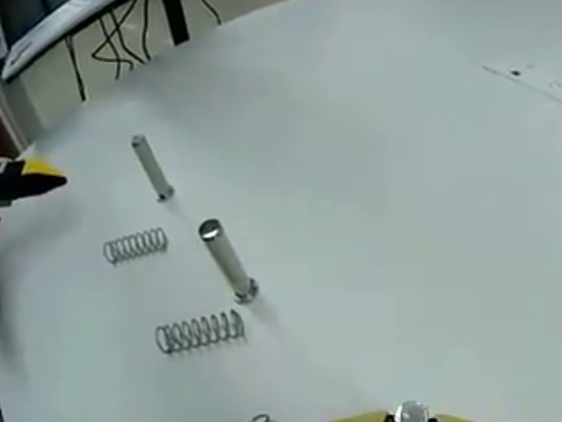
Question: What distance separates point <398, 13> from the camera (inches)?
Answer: about 20.2 in

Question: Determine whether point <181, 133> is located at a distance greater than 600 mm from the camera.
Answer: no

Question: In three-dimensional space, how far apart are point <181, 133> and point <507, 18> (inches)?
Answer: about 20.5 in

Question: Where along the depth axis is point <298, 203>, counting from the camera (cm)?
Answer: about 26.0 cm

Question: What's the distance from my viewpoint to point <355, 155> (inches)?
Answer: about 11.2 in

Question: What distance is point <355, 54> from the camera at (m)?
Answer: about 0.418 m

